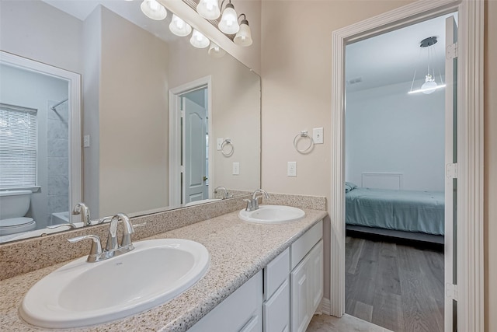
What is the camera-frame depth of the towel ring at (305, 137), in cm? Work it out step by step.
Edge pixels: (297, 134), (310, 152)
Physical size across the line of sight ≈ 18.2 cm
Apparent size = sqrt((310 - 297)^2 + (152 - 134)^2) = 22 px
Focal length ≈ 210 px
Distance = focal length * physical size / apparent size = 210 * 18.2 / 22 = 173.7 cm
